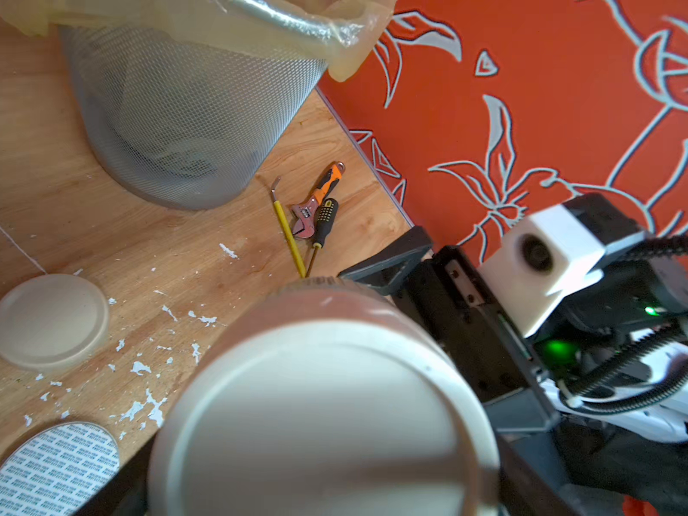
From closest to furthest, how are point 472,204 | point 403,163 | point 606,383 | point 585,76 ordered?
point 606,383 → point 585,76 → point 472,204 → point 403,163

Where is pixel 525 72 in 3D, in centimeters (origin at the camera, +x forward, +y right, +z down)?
(50.2, 30.3, -29.2)

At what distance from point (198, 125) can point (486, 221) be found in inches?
23.50

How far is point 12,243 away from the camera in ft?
0.859

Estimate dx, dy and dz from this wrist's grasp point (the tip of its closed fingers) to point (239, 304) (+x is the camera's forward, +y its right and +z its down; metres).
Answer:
(0.277, -0.132, 0.009)

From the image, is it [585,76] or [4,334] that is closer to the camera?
[4,334]

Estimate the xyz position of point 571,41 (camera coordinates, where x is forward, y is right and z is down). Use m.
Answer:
(0.455, 0.343, -0.309)

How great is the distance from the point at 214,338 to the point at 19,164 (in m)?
0.272

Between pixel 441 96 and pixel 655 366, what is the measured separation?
539 mm

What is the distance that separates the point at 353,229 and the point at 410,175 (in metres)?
0.249

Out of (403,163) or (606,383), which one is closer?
(606,383)

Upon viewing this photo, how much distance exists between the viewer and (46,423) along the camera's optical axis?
0.789 ft

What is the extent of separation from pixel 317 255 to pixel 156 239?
0.760 ft

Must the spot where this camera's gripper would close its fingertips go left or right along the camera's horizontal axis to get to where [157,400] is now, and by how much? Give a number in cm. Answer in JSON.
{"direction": "left", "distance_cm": 18.8}

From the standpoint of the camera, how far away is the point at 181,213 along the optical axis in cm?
36.8

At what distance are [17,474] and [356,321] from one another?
0.343 metres

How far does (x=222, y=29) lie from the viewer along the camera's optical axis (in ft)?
0.542

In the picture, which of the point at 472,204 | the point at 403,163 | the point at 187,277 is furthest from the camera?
the point at 403,163

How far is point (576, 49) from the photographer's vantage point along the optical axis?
0.457 m

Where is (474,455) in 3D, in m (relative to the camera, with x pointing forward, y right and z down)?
(0.070, 0.030, 0.042)

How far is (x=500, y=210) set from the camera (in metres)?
0.629

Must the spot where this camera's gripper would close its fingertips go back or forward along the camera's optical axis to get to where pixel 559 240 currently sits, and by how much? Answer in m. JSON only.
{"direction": "forward", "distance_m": 0.066}

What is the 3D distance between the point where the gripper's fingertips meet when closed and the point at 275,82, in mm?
234

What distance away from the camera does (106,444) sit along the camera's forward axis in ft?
0.832

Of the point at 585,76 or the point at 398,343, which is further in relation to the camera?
the point at 585,76

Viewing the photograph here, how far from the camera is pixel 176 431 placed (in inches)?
2.41

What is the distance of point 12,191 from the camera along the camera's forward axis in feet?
0.895
